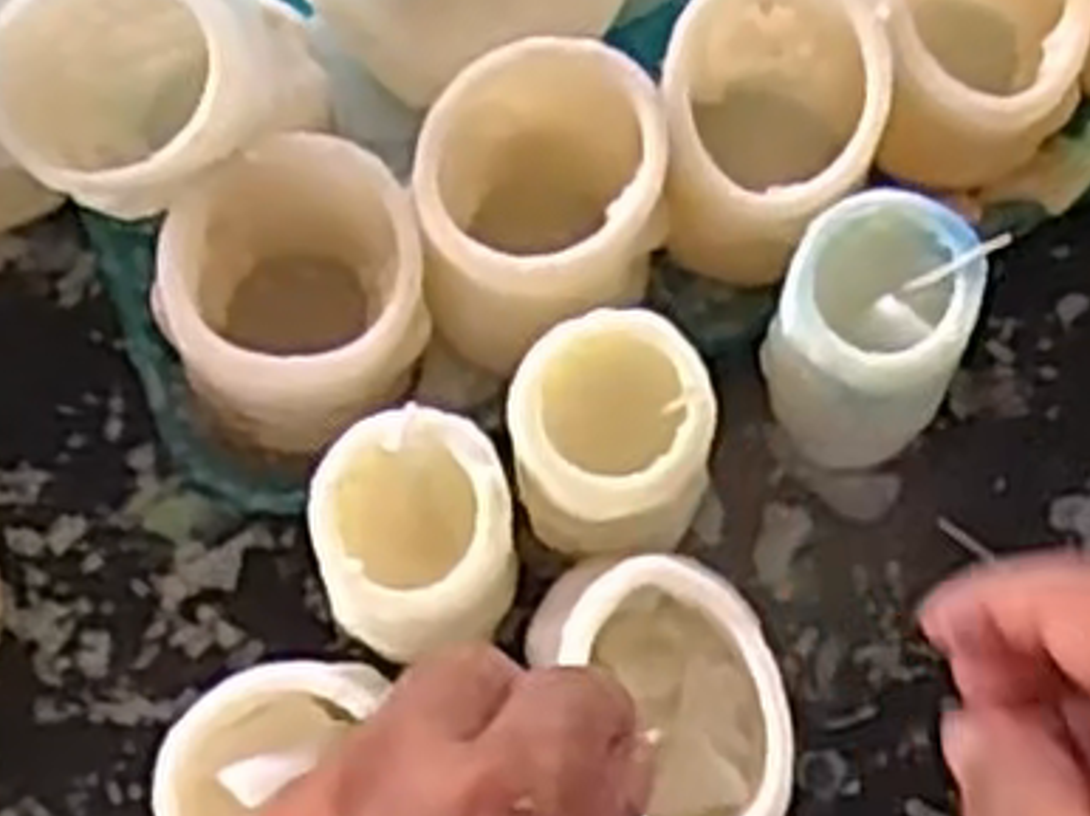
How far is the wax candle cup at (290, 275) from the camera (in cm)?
51.6
